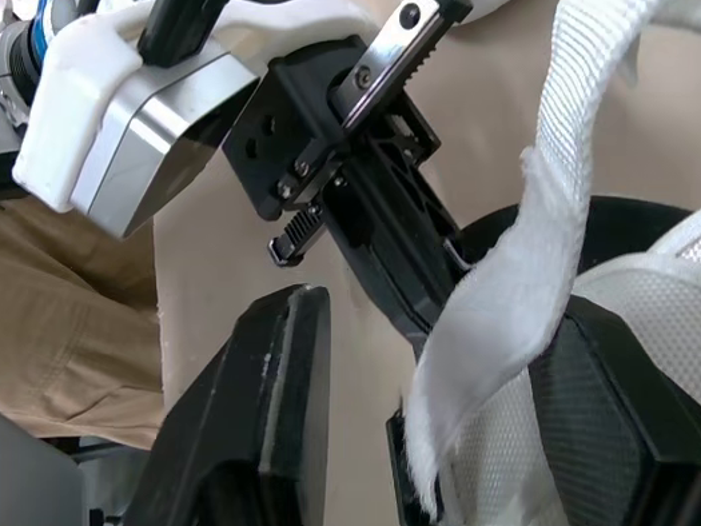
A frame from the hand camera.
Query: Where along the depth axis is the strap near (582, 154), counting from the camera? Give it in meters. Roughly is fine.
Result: 0.07 m.
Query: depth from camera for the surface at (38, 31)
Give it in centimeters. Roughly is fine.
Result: 22 cm.
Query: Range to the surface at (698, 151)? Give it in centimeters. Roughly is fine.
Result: 15 cm.
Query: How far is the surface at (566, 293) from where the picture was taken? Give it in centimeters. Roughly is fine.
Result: 7 cm.
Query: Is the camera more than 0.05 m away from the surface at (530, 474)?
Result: Yes.
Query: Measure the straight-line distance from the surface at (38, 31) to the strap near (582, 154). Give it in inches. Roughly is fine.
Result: 9 in.
